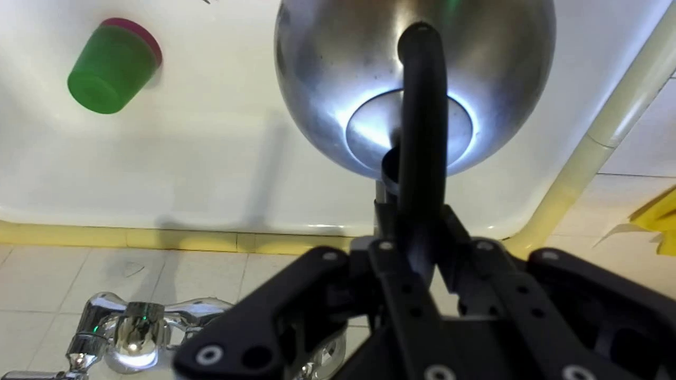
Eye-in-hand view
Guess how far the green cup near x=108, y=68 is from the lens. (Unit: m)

Around 0.423m

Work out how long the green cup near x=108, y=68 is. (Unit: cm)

Around 11.6cm

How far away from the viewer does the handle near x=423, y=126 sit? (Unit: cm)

Around 14.6cm

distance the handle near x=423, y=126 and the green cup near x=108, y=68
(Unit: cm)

Around 41.3cm

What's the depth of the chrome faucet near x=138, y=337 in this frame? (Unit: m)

Around 0.350m

